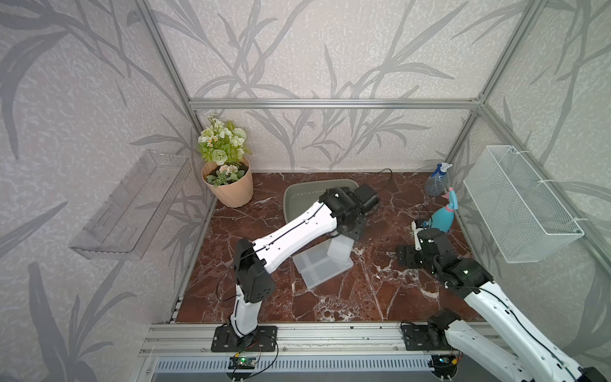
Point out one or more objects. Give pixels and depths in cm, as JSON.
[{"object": "teal pink-trigger spray bottle", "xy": [445, 215], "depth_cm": 93.3}, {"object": "white wire mesh basket", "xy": [529, 225], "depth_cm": 61.9}, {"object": "aluminium cage frame", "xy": [157, 338], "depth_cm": 76.3}, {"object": "artificial white green flowers", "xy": [222, 146], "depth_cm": 92.4}, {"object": "right circuit board with wires", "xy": [445, 365], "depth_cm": 72.4}, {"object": "aluminium front rail", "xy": [295, 341], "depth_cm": 75.7}]
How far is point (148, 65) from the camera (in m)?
0.772
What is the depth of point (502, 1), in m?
0.726
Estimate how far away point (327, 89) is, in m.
0.940
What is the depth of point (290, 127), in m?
1.073
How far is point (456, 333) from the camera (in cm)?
61.2
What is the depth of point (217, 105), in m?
0.958
